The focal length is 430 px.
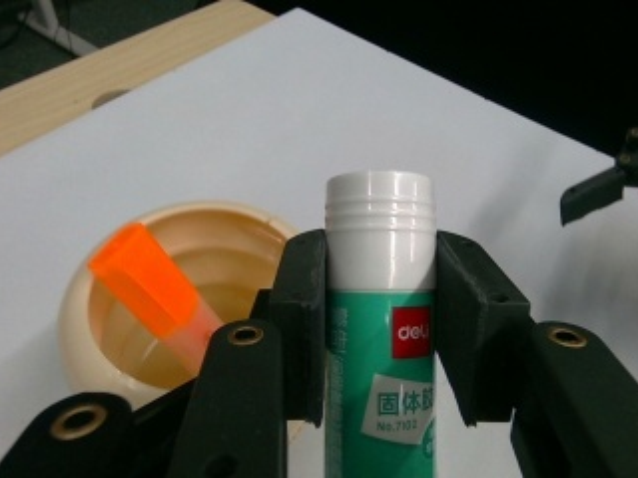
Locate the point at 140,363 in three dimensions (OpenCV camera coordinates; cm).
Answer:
(-8.8, 6.2, 21.9)

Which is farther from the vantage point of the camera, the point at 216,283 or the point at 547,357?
the point at 216,283

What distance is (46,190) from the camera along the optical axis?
303 millimetres

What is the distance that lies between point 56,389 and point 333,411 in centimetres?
20.4

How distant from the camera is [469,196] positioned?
35.6 cm

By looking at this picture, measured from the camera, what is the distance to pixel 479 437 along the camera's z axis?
23.9 centimetres

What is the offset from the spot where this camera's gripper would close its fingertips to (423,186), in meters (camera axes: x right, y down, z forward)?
(0.005, -0.018, -0.031)

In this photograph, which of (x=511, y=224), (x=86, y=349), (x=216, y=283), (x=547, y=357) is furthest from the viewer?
(x=511, y=224)

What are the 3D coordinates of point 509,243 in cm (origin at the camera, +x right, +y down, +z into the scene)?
(14.9, 0.4, 32.9)

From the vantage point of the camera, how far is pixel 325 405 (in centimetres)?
8.6

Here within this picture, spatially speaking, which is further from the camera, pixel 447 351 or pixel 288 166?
pixel 288 166

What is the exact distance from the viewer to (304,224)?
1.034ft

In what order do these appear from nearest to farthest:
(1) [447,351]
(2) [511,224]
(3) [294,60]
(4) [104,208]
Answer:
(1) [447,351] → (4) [104,208] → (2) [511,224] → (3) [294,60]

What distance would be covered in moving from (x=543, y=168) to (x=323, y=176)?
0.21 meters

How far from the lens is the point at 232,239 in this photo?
204 millimetres

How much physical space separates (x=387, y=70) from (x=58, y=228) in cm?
34.1

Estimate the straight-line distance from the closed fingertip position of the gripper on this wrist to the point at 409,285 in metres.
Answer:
0.03

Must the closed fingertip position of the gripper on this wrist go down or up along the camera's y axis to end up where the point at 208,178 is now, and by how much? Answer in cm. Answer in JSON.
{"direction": "up", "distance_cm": 5.3}

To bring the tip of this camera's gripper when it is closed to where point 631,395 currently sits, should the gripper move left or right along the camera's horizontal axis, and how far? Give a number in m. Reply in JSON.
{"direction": "right", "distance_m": 0.024}

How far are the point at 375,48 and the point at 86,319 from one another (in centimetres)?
43.2

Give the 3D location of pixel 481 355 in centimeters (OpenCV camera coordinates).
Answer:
(2.6, 1.9, 6.9)

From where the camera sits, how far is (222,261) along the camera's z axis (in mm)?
217

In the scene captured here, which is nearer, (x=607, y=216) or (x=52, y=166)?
(x=52, y=166)

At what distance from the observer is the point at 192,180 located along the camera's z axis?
1.070 ft

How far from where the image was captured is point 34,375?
23.0 cm

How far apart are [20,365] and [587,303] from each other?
1.179 ft

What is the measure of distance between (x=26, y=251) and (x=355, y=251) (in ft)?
0.88
